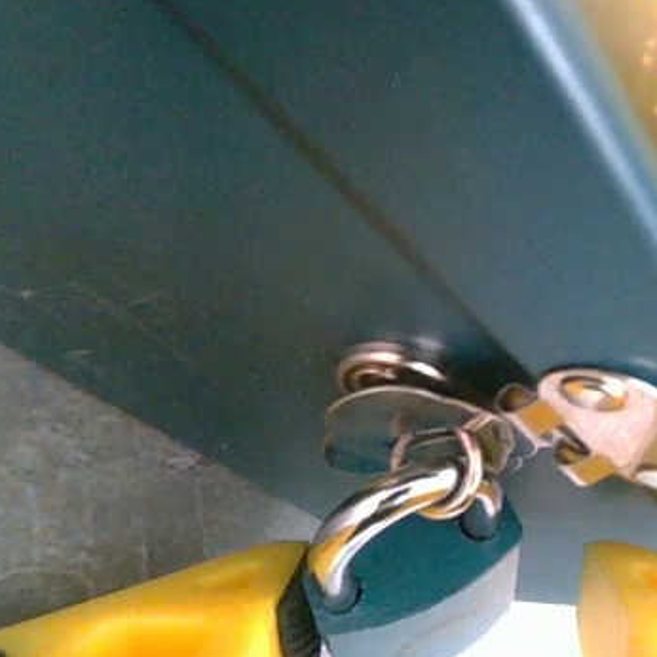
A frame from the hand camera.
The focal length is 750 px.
**Suppose the camera were aimed squarely at the padlock near (405,589). Which way, left or right, should it pan to center the hasp near (618,424)?**
Right

**Compared with the padlock near (405,589), does the hasp near (618,424) have more room between it and the photo's bottom edge?**
Yes

**If the photo were rotated 180 degrees, which side would the box near (124,111) end up on, left or right?**
Right

**Reading the picture downward from its upper edge, which comes last, the hasp near (618,424) or the padlock near (405,589)?**
The padlock

**From the camera's view, which way should the hasp near (618,424) be slid if it is meant to get closer to the padlock near (405,589) sideways: right or left?**
Left

